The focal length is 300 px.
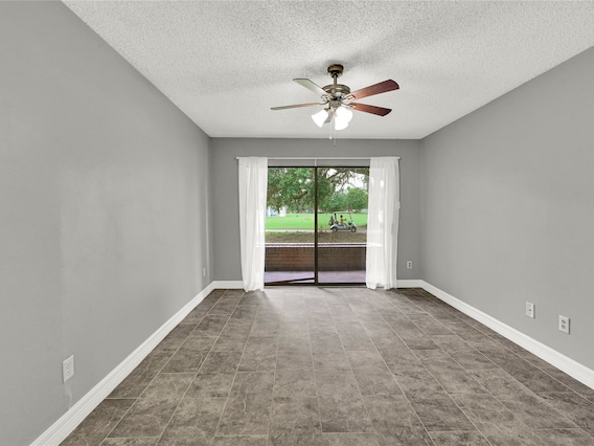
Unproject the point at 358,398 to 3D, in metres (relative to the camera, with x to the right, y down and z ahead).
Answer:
(0.41, 1.18, 2.04)

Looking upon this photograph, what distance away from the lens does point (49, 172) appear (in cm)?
159

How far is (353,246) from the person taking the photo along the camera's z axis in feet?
21.5

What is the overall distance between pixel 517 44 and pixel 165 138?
305cm

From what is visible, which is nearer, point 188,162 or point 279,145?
point 188,162

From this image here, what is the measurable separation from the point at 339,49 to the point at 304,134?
2364mm

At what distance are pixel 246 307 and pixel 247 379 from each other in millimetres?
1741

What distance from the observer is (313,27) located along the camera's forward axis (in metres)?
1.91

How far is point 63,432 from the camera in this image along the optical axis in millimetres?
1673

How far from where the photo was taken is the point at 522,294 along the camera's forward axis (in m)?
2.83

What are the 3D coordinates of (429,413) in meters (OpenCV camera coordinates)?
(0.83, 1.19, 1.89)

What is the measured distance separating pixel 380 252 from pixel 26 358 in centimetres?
428

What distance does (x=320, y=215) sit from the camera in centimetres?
525

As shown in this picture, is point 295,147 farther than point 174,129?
Yes

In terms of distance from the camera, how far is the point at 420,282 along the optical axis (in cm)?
493

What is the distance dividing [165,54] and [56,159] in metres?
1.13

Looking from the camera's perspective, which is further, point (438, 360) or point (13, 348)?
point (438, 360)

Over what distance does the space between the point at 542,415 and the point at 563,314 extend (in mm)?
933

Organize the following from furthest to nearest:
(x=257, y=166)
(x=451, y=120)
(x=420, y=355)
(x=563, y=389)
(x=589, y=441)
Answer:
1. (x=257, y=166)
2. (x=451, y=120)
3. (x=420, y=355)
4. (x=563, y=389)
5. (x=589, y=441)

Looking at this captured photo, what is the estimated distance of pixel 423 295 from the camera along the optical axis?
4480 millimetres

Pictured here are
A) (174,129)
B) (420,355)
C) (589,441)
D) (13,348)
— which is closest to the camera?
(13,348)

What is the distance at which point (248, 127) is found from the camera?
13.5ft

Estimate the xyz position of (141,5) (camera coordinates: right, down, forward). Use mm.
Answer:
(-874, -1222, 1703)
